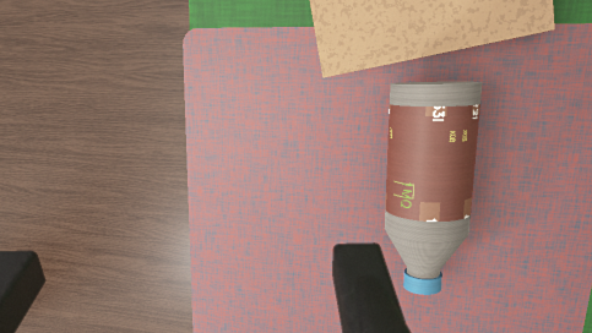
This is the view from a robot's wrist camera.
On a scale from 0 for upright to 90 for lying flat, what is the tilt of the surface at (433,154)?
90°.
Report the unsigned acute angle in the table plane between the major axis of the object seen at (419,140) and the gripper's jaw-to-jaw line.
90°.
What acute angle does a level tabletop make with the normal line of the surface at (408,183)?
60°.
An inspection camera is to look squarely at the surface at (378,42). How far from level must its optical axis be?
81°.
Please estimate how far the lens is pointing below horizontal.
74°.
